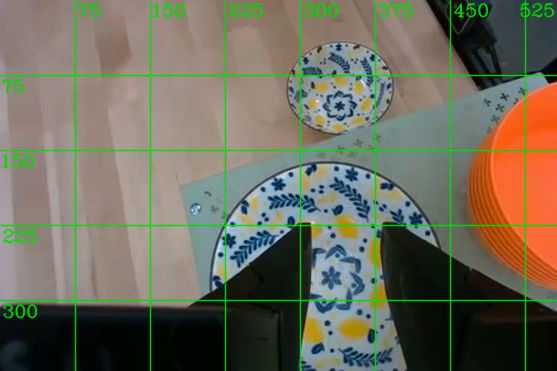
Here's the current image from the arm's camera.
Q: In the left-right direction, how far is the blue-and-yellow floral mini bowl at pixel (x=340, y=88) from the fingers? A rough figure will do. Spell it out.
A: Three centimetres right.
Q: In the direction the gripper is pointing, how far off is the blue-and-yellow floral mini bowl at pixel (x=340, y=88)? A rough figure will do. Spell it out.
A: Thirty-seven centimetres.
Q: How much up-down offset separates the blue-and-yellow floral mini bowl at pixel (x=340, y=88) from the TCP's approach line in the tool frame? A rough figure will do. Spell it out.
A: One centimetre up.
